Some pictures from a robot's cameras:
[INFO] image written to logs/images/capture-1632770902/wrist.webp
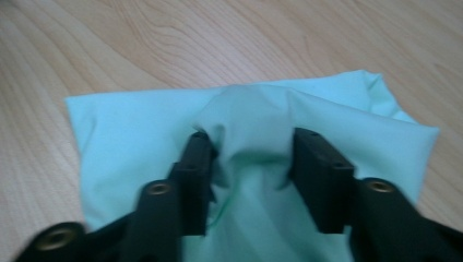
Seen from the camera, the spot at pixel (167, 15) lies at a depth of 0.16 m.
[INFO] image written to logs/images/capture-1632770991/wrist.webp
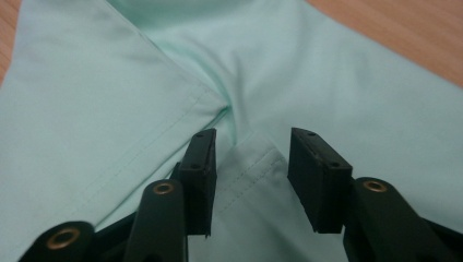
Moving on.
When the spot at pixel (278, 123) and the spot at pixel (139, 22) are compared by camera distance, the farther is the spot at pixel (139, 22).
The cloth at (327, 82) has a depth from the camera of 0.13 m.
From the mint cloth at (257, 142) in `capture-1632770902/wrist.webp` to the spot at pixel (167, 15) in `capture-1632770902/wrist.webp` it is 0.12 m.
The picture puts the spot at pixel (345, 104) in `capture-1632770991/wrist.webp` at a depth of 0.13 m.
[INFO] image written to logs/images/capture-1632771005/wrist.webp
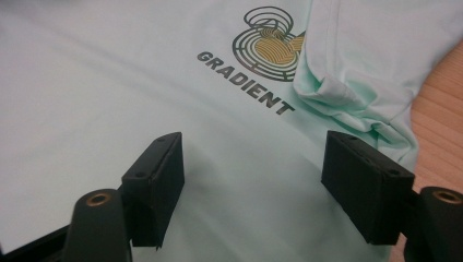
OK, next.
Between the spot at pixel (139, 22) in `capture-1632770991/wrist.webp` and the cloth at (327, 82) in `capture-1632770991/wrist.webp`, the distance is 0.12 m.
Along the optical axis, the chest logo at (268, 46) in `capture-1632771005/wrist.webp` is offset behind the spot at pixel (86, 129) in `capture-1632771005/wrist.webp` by 0.03 m.
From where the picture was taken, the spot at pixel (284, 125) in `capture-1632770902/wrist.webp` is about 0.09 m away.
